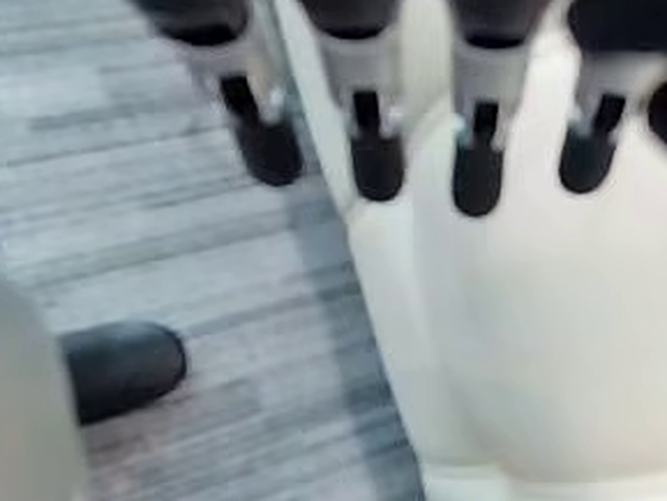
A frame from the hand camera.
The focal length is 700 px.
Prompt: Which has more distance from the camera: the point at (1, 15) or the point at (534, 8)?
Response: point at (1, 15)

Prompt: The point at (557, 359) to the point at (534, 8), how far, in inches? Number only.
Response: 8.0

Prompt: Can you tell if the point at (109, 359) is closer to the camera than the point at (656, 377)?
Response: No.

Prompt: Estimate the real-world distance between the point at (656, 377) and the point at (109, 359). (in inches) Number only.
Response: 16.0

Prompt: quick q: the point at (98, 123) under 20 in from the cam?
Response: No.

Prompt: depth from camera for the point at (557, 359)
(in inches) Number only.
Response: 10.4

